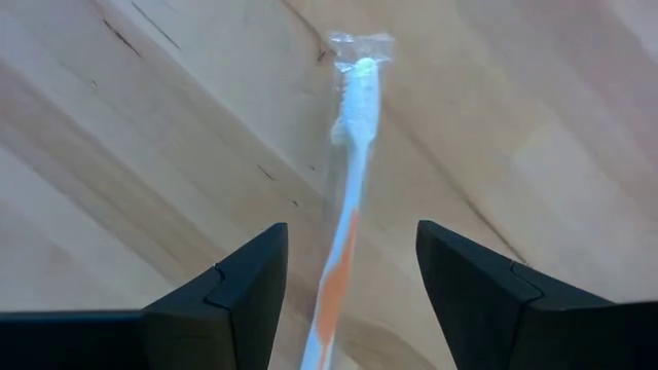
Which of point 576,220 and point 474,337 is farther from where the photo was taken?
point 576,220

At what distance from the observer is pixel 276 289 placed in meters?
0.09

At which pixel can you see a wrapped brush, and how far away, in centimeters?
(344,206), 14.2 centimeters

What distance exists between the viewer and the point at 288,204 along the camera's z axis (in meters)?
0.14

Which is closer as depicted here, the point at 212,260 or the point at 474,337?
the point at 474,337

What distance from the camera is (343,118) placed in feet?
0.45

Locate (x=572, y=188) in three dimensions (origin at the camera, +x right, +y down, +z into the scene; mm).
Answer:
(106, 3, 143)

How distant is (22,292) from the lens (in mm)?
144

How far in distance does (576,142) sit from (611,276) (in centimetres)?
6.4

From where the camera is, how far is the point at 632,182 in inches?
5.65

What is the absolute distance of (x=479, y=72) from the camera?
13.6 cm

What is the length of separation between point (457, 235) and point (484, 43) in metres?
0.09

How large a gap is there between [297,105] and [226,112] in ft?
0.10

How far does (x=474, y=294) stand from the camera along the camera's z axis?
75 mm

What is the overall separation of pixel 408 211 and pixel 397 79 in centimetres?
5.5

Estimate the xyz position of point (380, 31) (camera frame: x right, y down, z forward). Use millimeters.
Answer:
(22, -60, 134)

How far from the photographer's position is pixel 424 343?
151 mm
